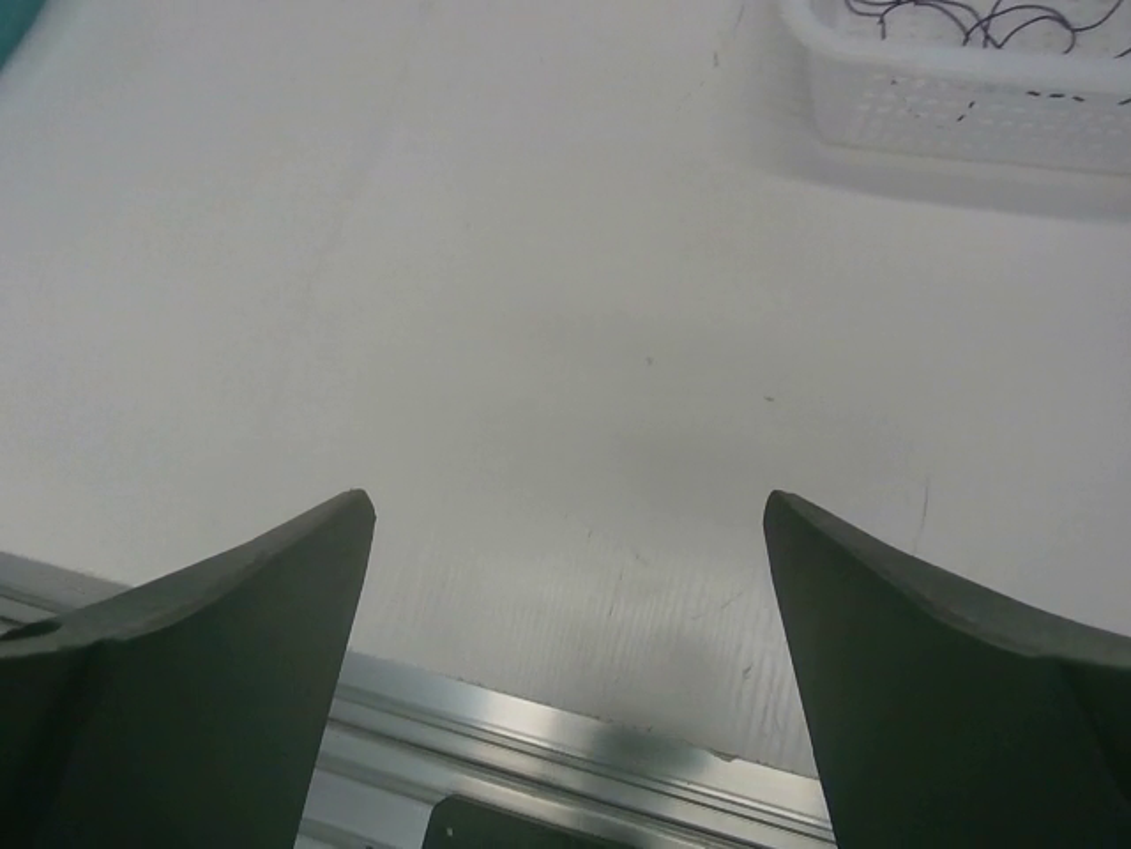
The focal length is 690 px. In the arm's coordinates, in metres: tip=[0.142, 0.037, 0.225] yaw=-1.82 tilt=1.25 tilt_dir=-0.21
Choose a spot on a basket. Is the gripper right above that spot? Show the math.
Basket: at (990, 105)
Spot straight below the gripper: (612, 618)
Offset right in the picture ≈ 0.203 m
Offset up in the picture ≈ 0.248 m
Picture right, in the arm's axes = (cos(yaw), sin(yaw)) = (cos(-1.82), sin(-1.82)) = (-0.247, -0.969)
Picture up, in the arm's axes = (-sin(yaw), cos(yaw)) = (0.969, -0.247)
Move = offset right × picture right + offset up × picture up = 0.203 × (-0.247, -0.969) + 0.248 × (0.969, -0.247) = (0.190, -0.258) m
New position = tip + move = (0.142, 0.037) + (0.190, -0.258) = (0.332, -0.221) m
Distance to move = √(0.190² + (-0.258)²) = 0.320 m
Lined up (within 0.02 m)? 0.320 ≥ 0.02, so no
